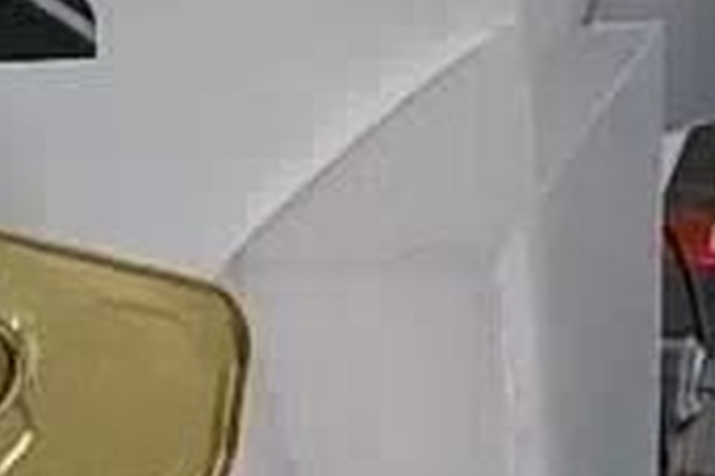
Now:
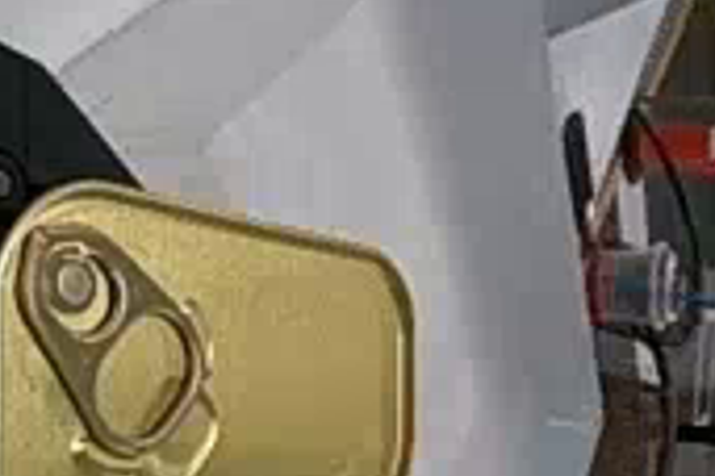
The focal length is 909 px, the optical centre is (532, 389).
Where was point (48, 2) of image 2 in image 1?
[315, 110]
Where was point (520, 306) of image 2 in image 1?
[601, 390]
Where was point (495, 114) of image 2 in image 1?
[609, 220]
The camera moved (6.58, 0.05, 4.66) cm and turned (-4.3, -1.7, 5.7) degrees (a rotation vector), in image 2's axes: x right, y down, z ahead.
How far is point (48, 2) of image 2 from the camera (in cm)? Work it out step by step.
In image 1: (315, 110)
Lens distortion: small
Without the rotation = (315, 110) rotated by (4.3, 1.7, -5.7) degrees = (308, 58)
Disparity in x = 308 − 48 = 260 px
Pixels from centre = 308 − 532 = -224 px
Depth = (focal length × move right − pixels from centre × move ahead) / disparity = (909 × 6.58 − (-224) × 4.66) / 260 = (5981.22 − (-1043.84)) / 260 = 7025.06 / 260 = 27.0 cm
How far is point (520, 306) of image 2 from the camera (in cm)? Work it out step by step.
In image 1: (601, 390)
Lens distortion: small
Without the rotation = (601, 390) rotated by (4.3, 1.7, -5.7) degrees = (625, 313)
Disparity in x = 625 − 520 = 105 px
Pixels from centre = 625 − 532 = 93 px
Depth = (focal length × move right − pixels from centre × move ahead) / disparity = (909 × 6.58 − 93 × 4.66) / 105 = (5981.22 − 433.38) / 105 = 5547.84 / 105 = 52.8 cm
